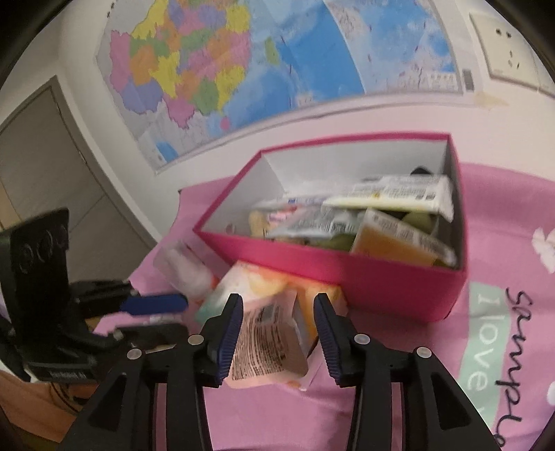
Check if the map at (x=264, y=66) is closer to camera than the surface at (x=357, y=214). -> no
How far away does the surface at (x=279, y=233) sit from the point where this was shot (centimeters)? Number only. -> 20.1
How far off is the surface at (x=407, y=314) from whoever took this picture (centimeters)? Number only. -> 15.1
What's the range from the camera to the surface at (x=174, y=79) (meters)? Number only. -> 0.321
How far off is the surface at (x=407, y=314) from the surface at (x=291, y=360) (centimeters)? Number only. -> 10.8
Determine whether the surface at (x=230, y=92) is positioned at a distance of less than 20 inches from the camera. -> yes
